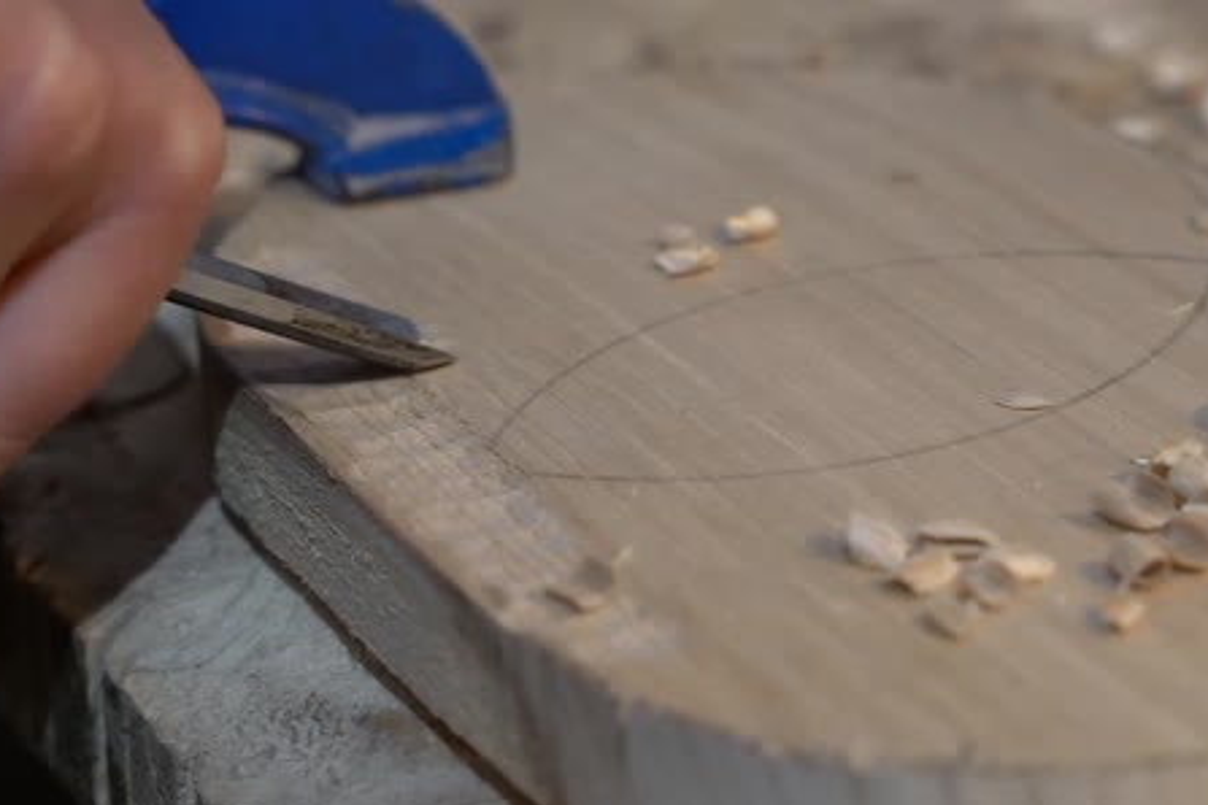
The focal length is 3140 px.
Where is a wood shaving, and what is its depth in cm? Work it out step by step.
Pixel: (1003, 576)
Edges: (963, 590), (1055, 563)
Apparent span = √((1055 − 963)² + (590 − 563)²) = 96 px
Actual span ≈ 1.7 cm
Depth = focal length × actual span ÷ apparent span = 3140 × 1.7 ÷ 96 = 55.6 cm
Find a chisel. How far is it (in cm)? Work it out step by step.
Pixel: (304, 314)
Edges: (179, 276), (452, 360)
Apparent span = √((452 − 179)² + (360 − 276)²) = 286 px
Actual span ≈ 5.6 cm
Depth = focal length × actual span ÷ apparent span = 3140 × 5.6 ÷ 286 = 61.5 cm
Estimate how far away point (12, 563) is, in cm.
65.3
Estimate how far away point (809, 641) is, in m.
0.538
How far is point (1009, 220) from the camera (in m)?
0.690
